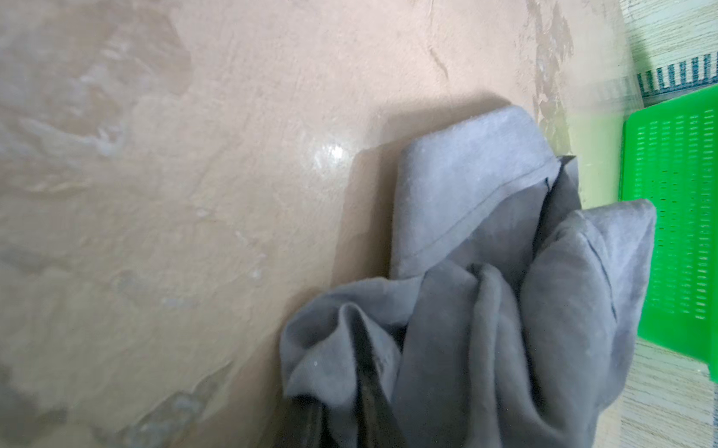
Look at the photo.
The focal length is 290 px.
Input: Which one is deeper in the image, the point at <289, 331> or the point at <443, 207>?
Output: the point at <443, 207>
Input: Compute the depth of the point at <103, 25> in camera coordinates.
Output: roughly 5.8 cm
Input: Could you estimate how much farther the point at <311, 292> is from the camera than the point at <137, 443>?
Output: roughly 3.1 cm
Input: Give me the depth of the point at <77, 127>.
Output: roughly 5.6 cm
Input: Estimate depth: the point at <197, 257>.
Output: roughly 7.3 cm
